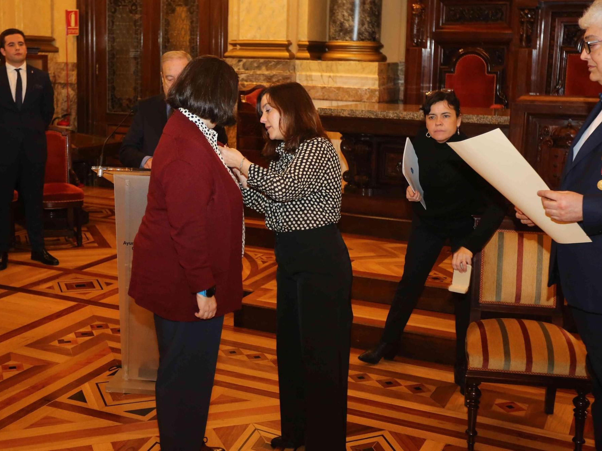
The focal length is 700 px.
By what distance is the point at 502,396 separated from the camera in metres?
3.62

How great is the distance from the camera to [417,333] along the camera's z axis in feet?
13.3

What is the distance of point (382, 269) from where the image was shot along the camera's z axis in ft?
16.2

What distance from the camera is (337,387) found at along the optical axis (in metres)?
2.70

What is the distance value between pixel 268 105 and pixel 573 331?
253cm

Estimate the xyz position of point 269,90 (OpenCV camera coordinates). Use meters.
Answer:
(-0.12, -0.50, 2.60)

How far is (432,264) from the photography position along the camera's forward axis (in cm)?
362

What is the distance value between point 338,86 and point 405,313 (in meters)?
4.43

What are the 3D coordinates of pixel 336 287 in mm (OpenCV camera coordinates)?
(135, 236, 2643)

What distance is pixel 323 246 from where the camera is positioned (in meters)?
2.61

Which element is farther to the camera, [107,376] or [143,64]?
[143,64]

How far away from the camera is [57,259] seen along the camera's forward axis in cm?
603

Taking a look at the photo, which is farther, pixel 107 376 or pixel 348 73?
pixel 348 73

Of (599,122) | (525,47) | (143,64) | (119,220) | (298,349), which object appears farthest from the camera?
(143,64)

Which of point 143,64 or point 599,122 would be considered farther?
point 143,64

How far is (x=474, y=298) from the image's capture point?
331 cm

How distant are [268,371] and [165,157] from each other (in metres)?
1.90

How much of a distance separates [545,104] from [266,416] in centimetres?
236

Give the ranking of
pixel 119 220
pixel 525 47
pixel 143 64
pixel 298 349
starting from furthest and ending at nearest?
pixel 143 64 → pixel 525 47 → pixel 119 220 → pixel 298 349

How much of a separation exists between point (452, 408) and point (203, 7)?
7.13m

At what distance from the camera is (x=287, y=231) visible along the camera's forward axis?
261 cm

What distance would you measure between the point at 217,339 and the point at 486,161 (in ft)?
3.72

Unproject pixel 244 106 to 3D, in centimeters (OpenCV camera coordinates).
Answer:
(-61, -128, 747)
